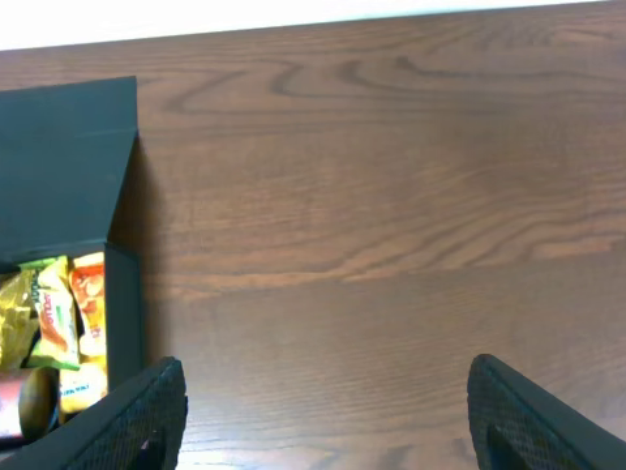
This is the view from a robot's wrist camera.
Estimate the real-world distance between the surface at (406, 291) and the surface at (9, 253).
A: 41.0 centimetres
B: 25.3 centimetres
A

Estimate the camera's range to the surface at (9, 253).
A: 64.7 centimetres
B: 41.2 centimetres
B

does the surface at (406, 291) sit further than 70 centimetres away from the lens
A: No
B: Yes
A

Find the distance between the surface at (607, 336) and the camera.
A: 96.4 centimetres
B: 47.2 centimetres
B

